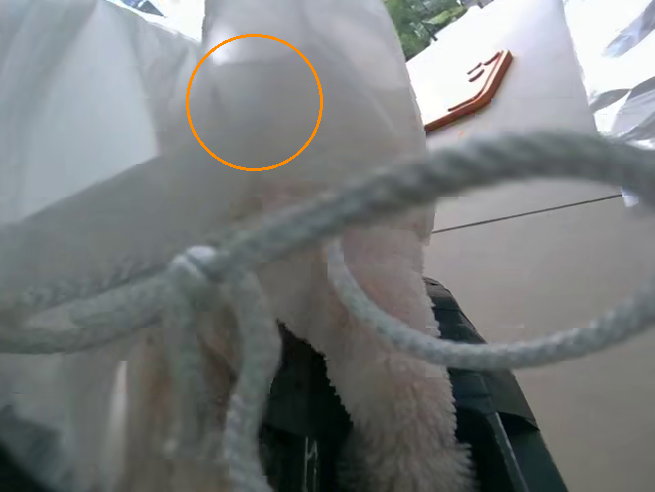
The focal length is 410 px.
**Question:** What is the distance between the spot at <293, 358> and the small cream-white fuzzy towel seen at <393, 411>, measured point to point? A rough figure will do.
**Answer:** ~17 millimetres

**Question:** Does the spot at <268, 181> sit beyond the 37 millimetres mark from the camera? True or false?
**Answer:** true

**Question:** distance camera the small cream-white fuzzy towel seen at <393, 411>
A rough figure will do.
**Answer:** ~51 millimetres

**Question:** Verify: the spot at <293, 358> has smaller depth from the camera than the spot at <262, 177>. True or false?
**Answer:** true

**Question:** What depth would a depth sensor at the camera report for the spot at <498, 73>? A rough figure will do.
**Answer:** ~452 millimetres

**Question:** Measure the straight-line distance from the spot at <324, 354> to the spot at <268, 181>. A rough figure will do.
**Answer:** ~38 millimetres

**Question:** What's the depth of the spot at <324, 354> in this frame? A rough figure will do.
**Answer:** ~58 millimetres

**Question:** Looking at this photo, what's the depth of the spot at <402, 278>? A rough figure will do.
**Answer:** ~64 millimetres

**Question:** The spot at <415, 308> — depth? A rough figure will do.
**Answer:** ~60 millimetres

